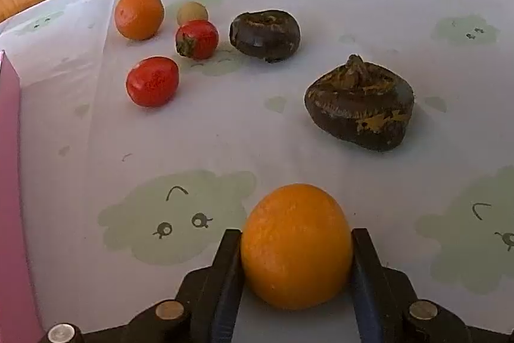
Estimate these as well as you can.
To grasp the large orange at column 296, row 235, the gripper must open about 0.032 m.
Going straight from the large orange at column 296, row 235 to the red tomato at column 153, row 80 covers 0.123 m.
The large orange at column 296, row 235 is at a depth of 0.098 m.
